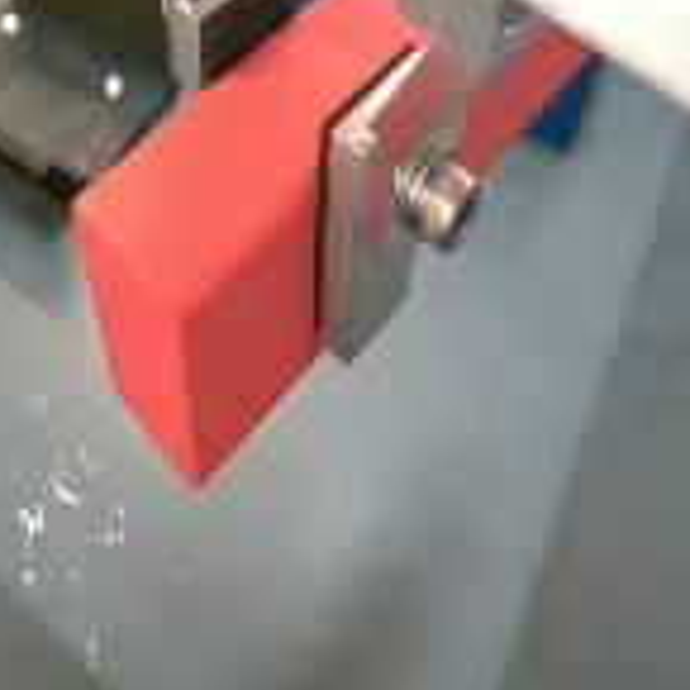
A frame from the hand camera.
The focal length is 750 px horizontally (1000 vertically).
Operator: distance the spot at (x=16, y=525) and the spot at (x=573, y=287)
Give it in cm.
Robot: Roughly 26.7 centimetres
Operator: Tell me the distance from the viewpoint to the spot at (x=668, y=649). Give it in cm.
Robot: Roughly 23.5 centimetres
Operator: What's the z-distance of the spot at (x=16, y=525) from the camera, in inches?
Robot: Roughly 11.1 inches
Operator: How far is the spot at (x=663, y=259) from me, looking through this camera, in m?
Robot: Roughly 0.370 metres
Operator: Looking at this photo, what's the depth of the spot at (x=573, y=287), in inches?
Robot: Roughly 14.7 inches
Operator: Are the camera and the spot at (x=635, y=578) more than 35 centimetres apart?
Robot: No
